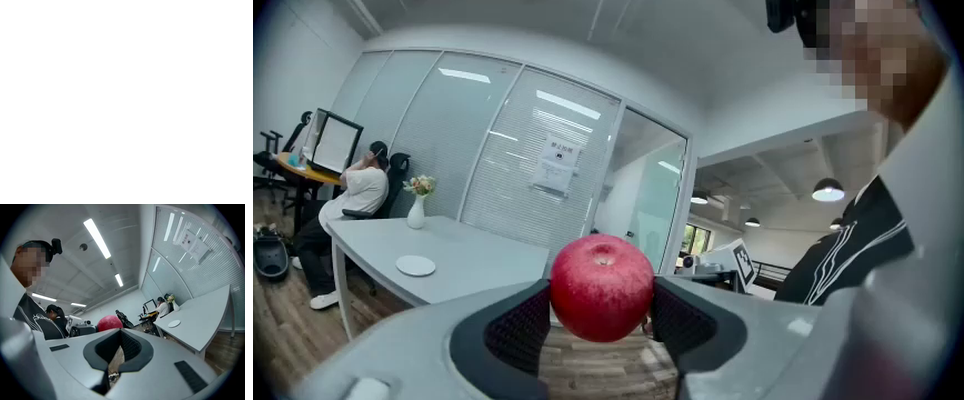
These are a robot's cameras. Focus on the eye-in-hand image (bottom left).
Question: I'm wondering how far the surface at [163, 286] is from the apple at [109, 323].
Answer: Estimated: 217.9 cm.

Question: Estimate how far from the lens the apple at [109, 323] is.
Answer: Maybe 14.7 cm.

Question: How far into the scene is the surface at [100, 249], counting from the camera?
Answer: Estimated at 125.7 cm.

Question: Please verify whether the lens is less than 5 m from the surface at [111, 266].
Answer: yes

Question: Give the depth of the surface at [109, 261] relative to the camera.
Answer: Approximately 261.3 cm.

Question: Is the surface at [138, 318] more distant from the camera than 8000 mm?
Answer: no

